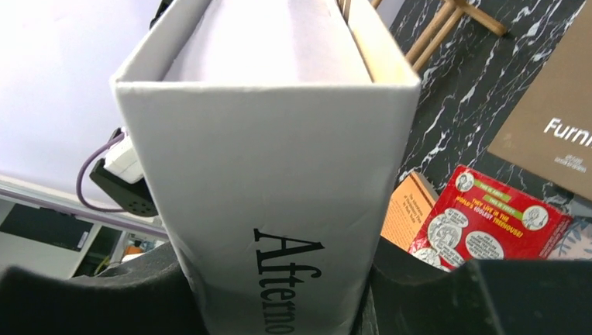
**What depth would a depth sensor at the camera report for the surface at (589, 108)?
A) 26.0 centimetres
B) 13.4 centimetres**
A

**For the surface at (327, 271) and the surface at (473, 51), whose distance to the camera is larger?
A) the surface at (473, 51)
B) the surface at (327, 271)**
A

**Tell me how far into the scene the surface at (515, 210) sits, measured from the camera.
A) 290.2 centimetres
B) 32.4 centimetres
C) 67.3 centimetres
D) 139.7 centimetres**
B

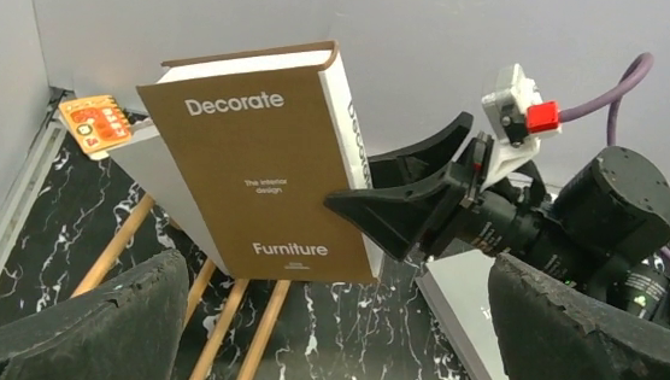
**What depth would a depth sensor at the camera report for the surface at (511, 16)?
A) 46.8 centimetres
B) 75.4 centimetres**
B

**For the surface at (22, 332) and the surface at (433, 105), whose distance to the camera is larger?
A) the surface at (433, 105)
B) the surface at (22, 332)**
A

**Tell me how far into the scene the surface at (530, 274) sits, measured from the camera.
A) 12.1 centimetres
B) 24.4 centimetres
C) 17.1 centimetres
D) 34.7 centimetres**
A

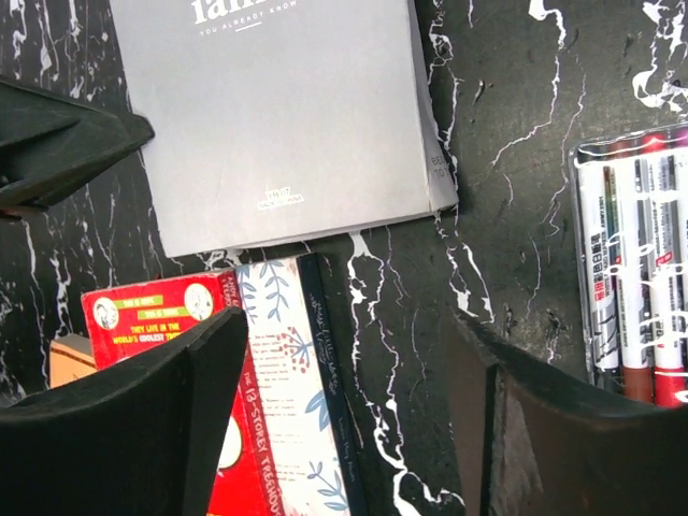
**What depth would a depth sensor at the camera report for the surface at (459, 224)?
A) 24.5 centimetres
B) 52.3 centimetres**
A

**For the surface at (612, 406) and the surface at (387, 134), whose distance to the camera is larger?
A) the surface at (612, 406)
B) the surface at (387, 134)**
B

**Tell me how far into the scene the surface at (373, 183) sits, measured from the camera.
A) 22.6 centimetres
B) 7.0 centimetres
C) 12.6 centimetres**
A

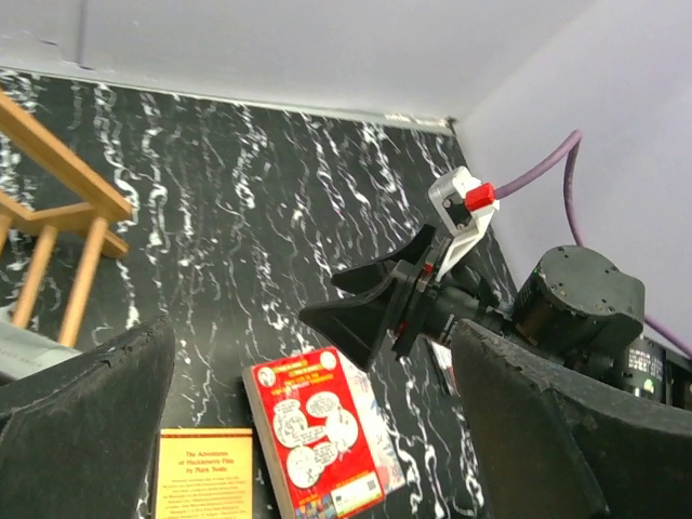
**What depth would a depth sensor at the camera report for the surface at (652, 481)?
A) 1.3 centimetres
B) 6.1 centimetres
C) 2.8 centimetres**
B

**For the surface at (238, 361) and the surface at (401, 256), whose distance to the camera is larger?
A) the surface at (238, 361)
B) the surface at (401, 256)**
A

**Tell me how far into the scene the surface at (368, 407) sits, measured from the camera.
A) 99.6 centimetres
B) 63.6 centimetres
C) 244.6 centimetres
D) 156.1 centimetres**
B

